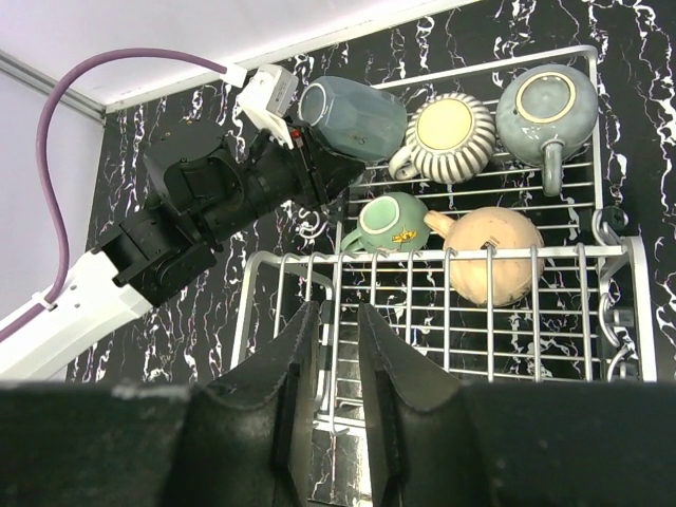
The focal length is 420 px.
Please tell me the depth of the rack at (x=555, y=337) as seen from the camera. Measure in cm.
47 cm.
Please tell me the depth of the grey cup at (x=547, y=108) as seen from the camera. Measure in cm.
40 cm.
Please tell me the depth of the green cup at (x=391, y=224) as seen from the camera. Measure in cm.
48 cm.
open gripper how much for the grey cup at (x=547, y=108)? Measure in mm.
92 mm.
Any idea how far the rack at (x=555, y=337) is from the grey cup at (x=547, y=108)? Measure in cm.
25 cm.
